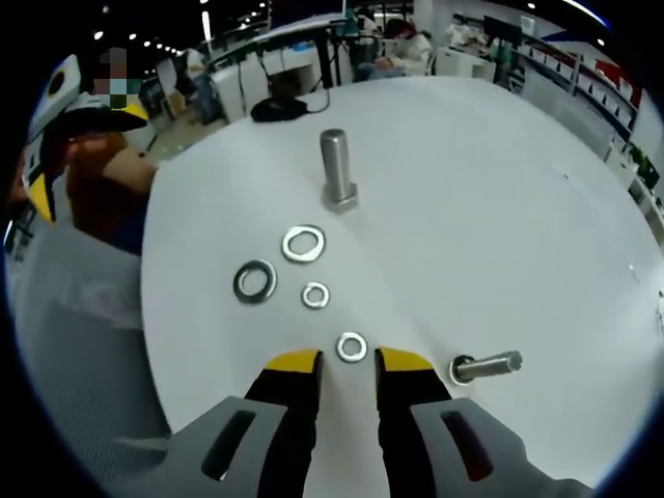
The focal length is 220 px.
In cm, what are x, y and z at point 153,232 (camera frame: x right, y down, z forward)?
(-24.0, -2.6, 20.6)

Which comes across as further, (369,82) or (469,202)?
(369,82)

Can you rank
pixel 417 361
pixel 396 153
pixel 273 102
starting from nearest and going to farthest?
pixel 417 361
pixel 396 153
pixel 273 102

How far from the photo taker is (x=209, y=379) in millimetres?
117

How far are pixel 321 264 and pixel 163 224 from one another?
22.0 centimetres

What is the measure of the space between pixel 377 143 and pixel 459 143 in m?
0.117

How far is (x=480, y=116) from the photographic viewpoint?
12.05 inches

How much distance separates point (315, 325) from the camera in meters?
0.136

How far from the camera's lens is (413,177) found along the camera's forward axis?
20.4 cm

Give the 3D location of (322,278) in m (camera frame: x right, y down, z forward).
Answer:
(-0.013, 0.018, 0.154)

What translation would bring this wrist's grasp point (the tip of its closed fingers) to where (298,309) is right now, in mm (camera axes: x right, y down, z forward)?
(-32, -24, 18)

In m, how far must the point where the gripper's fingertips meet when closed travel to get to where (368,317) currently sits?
0.027

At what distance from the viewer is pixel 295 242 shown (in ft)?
0.569

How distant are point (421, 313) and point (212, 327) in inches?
5.93

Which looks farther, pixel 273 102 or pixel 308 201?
pixel 273 102

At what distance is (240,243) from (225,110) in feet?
7.115

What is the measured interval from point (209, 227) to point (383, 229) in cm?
16.9

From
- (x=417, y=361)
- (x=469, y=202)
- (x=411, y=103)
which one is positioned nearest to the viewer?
(x=417, y=361)

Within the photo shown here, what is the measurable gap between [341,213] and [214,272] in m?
0.121

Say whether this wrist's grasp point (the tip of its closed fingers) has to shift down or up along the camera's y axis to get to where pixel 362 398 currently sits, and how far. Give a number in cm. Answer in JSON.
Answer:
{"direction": "down", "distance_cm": 2.4}

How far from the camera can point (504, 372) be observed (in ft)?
0.206

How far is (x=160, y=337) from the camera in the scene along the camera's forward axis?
134 millimetres

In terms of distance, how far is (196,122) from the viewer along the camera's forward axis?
277.2 centimetres

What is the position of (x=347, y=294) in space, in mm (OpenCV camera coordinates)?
(4, 28, 146)

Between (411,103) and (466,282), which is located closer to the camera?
(466,282)

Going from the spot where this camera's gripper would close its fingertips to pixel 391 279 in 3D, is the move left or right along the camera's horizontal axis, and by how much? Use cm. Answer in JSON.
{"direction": "right", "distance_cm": 3.1}

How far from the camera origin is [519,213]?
0.171 metres
